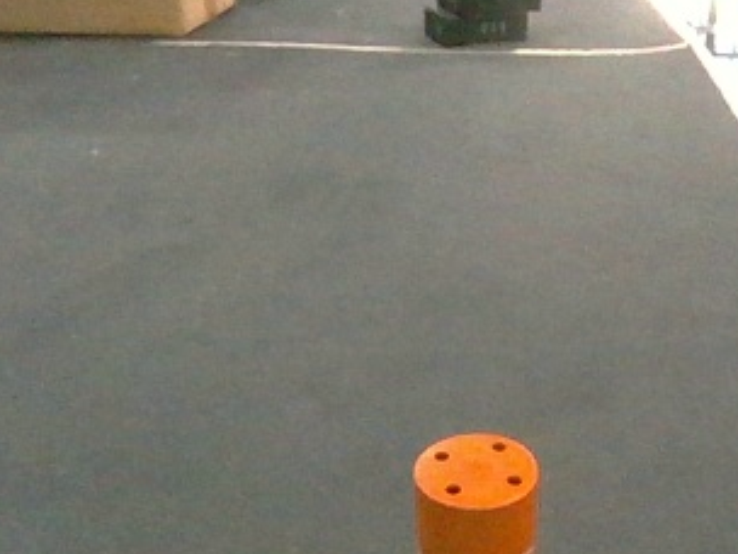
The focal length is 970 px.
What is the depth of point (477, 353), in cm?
60.2
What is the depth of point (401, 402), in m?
0.55
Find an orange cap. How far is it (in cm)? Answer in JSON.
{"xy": [477, 550], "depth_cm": 34.3}
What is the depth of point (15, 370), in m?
0.57
